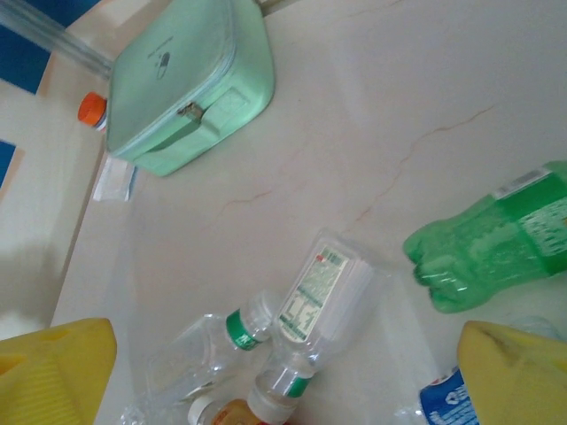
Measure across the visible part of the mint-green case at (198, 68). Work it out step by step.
True size ~ 26.8 cm
Edges: (107, 131), (263, 25)
Size in pixels = sqrt((263 - 107)**2 + (131 - 25)**2) = 189 px
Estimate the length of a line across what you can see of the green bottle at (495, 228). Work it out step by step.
True size ~ 5.5 cm
Edges: (481, 199), (522, 282)
Size in pixels = sqrt((522 - 481)**2 + (282 - 199)**2) = 93 px
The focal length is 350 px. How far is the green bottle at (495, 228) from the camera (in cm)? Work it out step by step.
Depth = focal length * true size / size in pixels = 350 * 5.5 / 93 = 20.7 cm
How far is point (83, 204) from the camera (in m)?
0.719
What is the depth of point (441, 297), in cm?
22.6
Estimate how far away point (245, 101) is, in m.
0.427
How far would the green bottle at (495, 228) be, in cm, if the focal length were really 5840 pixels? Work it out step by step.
Depth = focal length * true size / size in pixels = 5840 * 5.5 / 93 = 345.4 cm
